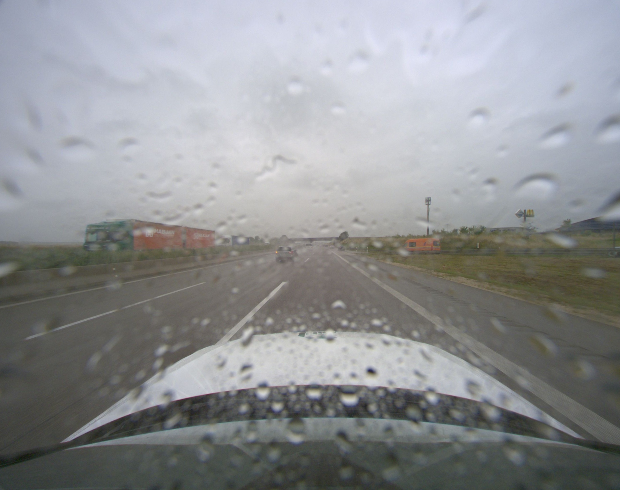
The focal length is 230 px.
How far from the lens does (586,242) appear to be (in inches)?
1479

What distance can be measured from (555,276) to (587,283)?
4.38ft

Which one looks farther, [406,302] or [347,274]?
[347,274]

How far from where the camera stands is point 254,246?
3729 centimetres

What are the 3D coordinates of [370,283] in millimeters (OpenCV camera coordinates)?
(2166, 1506, 8984)

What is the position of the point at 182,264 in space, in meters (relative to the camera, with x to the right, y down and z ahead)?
(-9.44, 1.47, 16.56)

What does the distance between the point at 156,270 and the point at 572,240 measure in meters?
61.3

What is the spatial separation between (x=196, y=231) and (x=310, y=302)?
30.6 m

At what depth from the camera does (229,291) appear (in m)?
7.72

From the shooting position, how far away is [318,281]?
9895mm

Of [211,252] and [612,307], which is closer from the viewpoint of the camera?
[612,307]

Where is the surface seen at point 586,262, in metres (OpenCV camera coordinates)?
(16.74, 1.13, 14.28)

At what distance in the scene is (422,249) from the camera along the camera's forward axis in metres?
35.3

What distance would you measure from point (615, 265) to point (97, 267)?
1035 inches

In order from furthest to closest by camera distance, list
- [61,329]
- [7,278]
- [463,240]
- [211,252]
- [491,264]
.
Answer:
[463,240] > [211,252] > [491,264] > [7,278] > [61,329]

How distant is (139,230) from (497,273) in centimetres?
2777

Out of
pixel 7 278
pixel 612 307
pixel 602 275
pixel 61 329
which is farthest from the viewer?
pixel 602 275

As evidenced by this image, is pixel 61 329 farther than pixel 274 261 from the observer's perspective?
No

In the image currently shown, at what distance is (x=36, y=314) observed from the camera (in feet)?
18.2

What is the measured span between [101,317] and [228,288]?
3.68 meters

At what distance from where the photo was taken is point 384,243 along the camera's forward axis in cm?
5974

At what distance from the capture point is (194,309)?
565 cm

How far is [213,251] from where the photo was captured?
22023 millimetres
